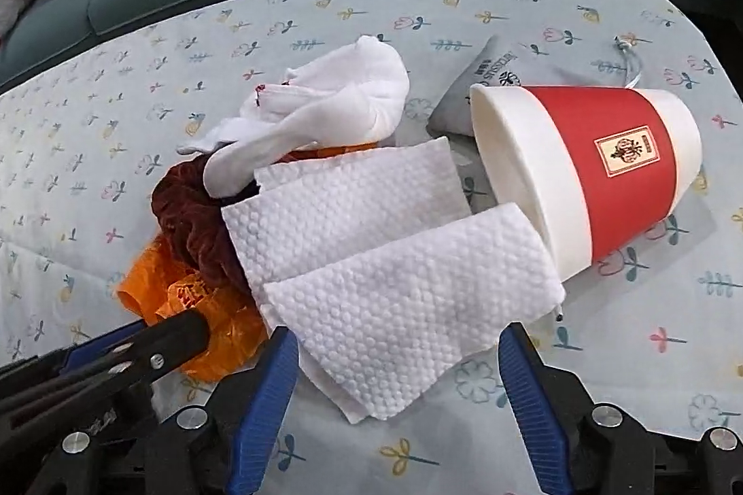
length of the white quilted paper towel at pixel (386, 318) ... 0.088 m.
